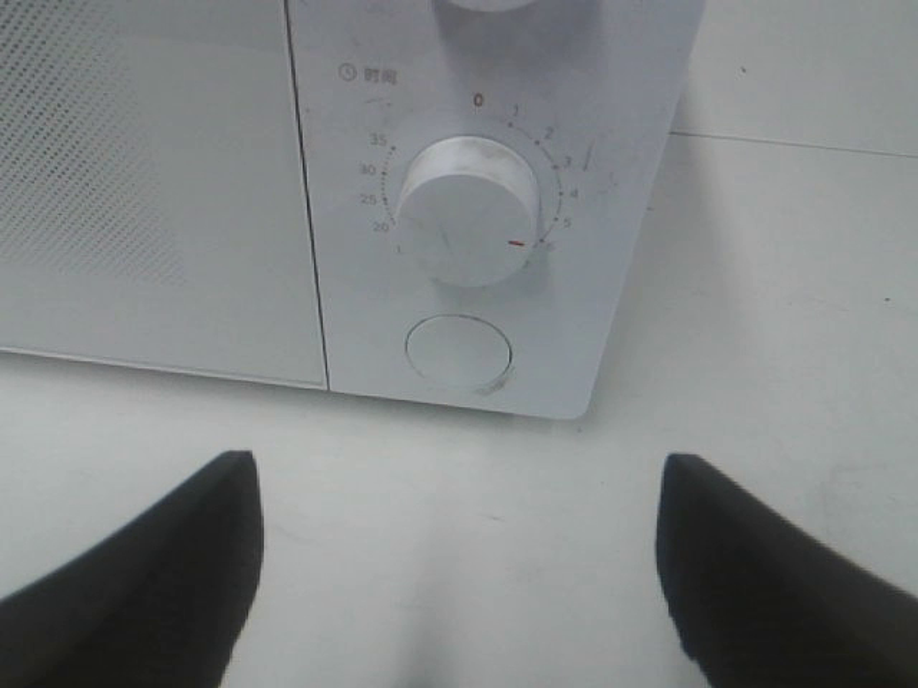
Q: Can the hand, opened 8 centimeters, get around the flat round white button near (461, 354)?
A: Yes
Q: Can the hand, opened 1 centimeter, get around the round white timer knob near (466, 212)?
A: No
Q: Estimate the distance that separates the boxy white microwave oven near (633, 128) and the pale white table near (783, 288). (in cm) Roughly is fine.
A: 21
